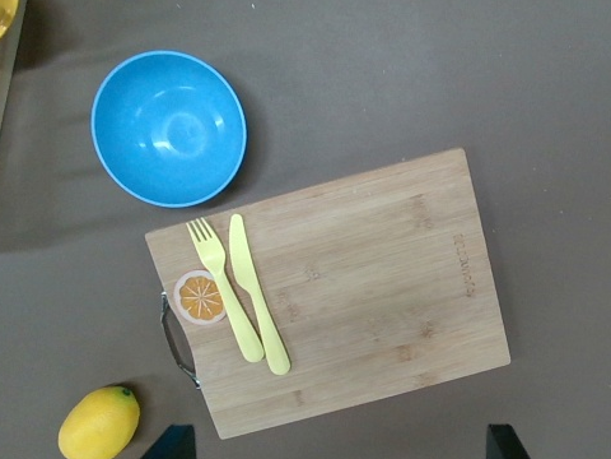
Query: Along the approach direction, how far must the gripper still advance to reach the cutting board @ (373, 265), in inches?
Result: Approx. 13.5 in
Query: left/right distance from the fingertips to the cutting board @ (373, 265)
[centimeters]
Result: Right 1.0 cm
